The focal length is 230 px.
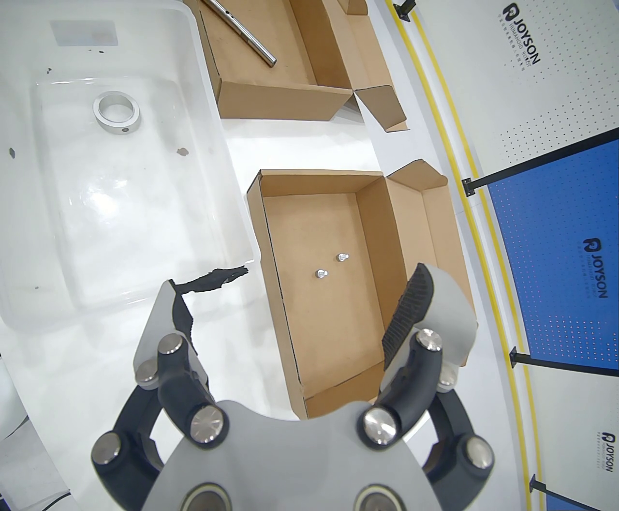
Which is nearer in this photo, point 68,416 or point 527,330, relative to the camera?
point 68,416

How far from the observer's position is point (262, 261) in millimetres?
319

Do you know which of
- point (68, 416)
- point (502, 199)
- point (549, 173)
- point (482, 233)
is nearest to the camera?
point (68, 416)

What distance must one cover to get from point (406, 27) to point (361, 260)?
2.195 metres

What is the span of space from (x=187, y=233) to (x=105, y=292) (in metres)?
0.108

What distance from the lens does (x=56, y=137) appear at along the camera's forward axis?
9.37 inches

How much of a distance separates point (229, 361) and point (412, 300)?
0.275 meters

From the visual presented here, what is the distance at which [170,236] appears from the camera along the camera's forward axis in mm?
285

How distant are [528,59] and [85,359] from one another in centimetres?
232.6

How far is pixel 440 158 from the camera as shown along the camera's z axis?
1719 mm

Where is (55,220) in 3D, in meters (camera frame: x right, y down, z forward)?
(-0.266, -0.035, 0.233)

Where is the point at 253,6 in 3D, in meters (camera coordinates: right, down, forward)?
(-0.088, -0.436, 0.376)

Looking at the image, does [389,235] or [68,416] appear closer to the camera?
[68,416]

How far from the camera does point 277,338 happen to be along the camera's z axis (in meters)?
0.321

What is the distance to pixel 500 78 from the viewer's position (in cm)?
142.2

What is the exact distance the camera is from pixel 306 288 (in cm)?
35.8

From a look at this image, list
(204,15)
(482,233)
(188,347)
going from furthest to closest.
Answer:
(482,233) → (204,15) → (188,347)

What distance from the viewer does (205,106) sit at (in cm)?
25.3

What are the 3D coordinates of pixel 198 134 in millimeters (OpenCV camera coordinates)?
(-141, -158, 304)

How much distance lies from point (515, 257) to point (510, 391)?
122.6 centimetres

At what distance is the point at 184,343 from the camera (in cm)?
8.2

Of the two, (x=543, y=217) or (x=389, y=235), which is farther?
(x=543, y=217)

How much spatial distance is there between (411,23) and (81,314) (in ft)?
8.406
